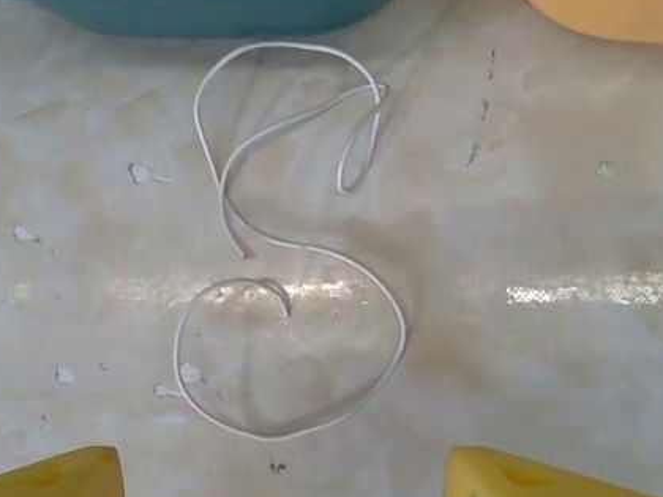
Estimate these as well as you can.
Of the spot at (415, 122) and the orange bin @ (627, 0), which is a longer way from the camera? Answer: spot at (415, 122)
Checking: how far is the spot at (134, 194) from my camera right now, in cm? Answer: 21.8
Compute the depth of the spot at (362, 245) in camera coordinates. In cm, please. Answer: 20.7
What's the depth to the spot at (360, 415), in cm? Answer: 20.4
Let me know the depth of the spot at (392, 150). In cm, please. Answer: 20.8
